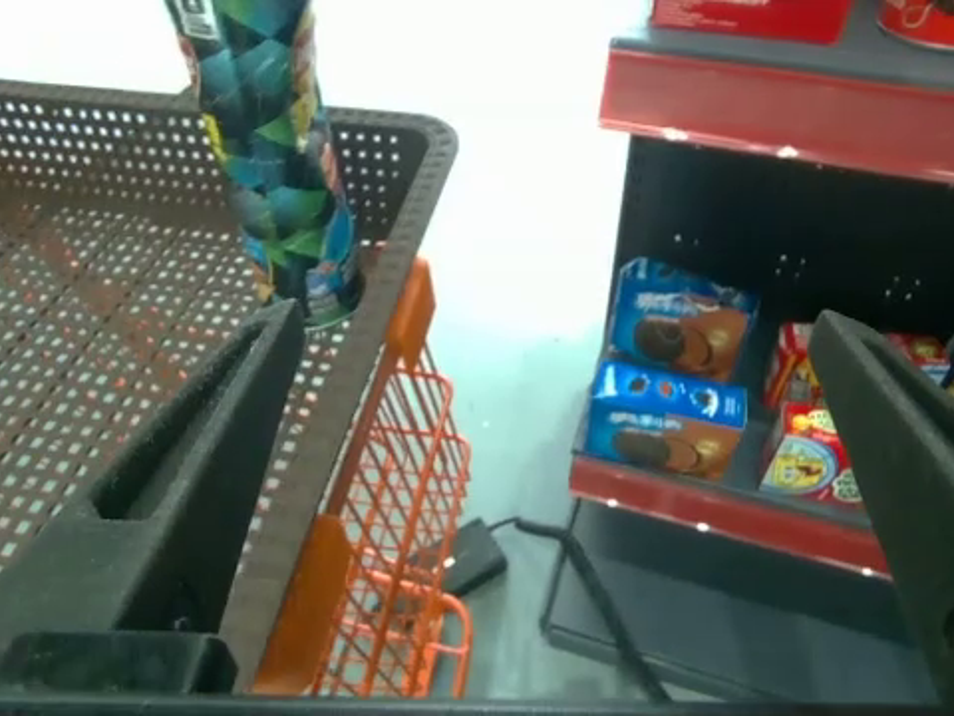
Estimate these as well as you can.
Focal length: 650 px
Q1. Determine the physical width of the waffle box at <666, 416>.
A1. 13.8 cm, roughly.

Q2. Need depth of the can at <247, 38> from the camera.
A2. 25.0 cm from the camera.

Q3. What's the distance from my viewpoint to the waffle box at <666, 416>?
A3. Estimated at 59.5 cm.

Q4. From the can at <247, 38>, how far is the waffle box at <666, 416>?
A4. About 45.9 cm.

